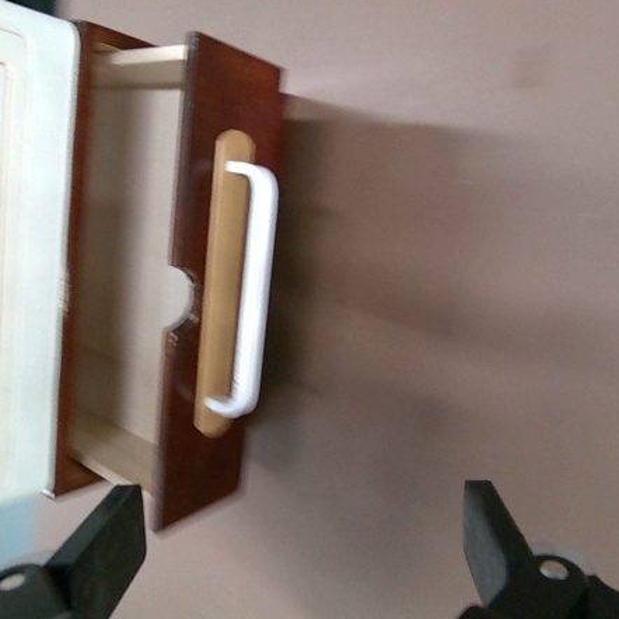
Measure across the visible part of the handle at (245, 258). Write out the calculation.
Physical span ≈ 16.4 cm
Opposite edges: (232, 418), (253, 164)
Apparent span = sqrt((253 - 232)^2 + (418 - 164)^2) = 255 px
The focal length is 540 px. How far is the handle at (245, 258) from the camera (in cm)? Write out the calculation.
Distance = focal length * physical span / apparent span = 540 * 16.4 / 255 = 34.7 cm
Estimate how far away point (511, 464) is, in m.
0.405
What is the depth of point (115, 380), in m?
0.438
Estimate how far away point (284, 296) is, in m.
0.526
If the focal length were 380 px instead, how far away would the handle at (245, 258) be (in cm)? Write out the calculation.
Distance = focal length * physical span / apparent span = 380 * 16.4 / 255 = 24.4 cm
